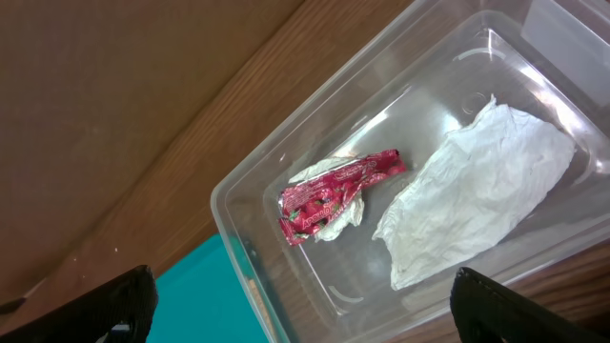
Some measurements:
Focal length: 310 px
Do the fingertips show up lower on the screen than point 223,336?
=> no
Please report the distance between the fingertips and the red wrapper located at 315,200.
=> 22.0 cm
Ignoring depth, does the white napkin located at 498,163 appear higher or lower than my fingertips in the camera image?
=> higher
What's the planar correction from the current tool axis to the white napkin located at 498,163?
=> right by 16.7 cm, down by 3.2 cm
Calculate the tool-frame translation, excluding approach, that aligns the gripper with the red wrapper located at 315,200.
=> right by 1.2 cm, down by 8.7 cm
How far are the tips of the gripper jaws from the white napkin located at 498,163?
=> 24.1 cm
